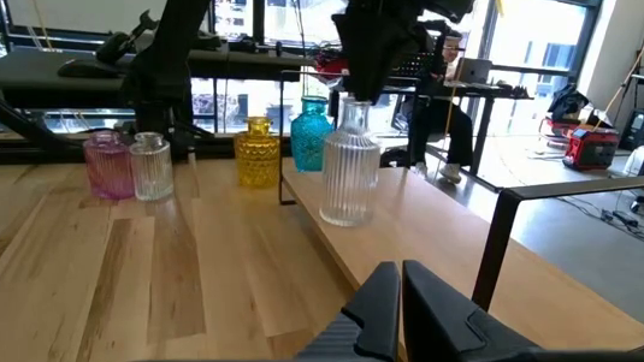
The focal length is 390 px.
How much jaw opening does the pink vase seen at column 107, row 154 require?
roughly 2.1 inches
If you measured straight from the blue vase seen at column 311, row 126 to the pink vase seen at column 107, row 154 with a ruler, what would you get?
Estimated: 11.3 inches.
From the camera, how far is the pink vase seen at column 107, row 154?
Its depth is about 19.6 inches.
Measure the pink vase seen at column 107, row 154 for me, longest side.
About 3.4 inches.
